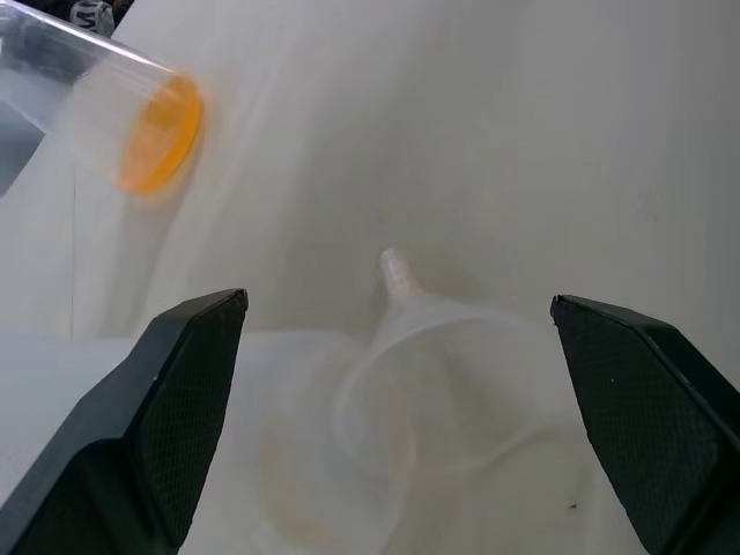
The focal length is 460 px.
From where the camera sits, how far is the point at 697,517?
6.0cm

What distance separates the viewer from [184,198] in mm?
320

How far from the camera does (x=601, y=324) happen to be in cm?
8.2

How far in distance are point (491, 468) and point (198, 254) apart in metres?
0.23

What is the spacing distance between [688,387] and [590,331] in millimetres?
25

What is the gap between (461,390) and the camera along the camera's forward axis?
5.80 inches

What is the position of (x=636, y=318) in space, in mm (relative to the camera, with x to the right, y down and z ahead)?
(46, 7, 77)

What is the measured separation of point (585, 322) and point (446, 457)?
0.07 m

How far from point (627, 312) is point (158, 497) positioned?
0.269ft

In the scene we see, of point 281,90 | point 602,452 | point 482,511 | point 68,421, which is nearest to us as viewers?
point 68,421

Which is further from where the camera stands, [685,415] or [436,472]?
[436,472]

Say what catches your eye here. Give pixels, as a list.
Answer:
- funnel (445, 346)

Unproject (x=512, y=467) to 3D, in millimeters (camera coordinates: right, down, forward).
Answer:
(41, 54, 129)

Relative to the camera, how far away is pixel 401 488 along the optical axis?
0.15 m

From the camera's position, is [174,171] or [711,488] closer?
[711,488]

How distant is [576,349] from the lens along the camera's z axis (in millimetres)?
93

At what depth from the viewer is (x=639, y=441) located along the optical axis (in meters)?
0.07

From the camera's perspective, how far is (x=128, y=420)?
0.06 m
